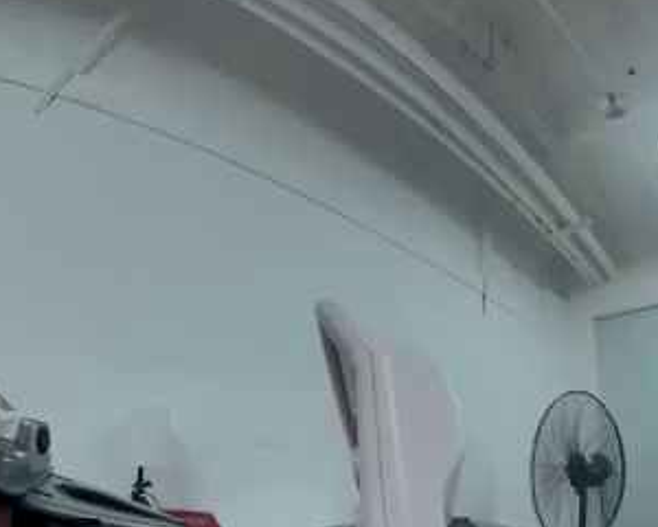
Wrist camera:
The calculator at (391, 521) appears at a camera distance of 6 centimetres.
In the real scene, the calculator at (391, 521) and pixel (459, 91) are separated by 181 centimetres, point to point.
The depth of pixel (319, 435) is 119 centimetres.
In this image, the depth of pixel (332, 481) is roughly 113 centimetres.
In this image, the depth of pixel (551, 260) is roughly 268 centimetres.
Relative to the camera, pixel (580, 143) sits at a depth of 219 centimetres.
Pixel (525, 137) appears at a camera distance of 223 centimetres.
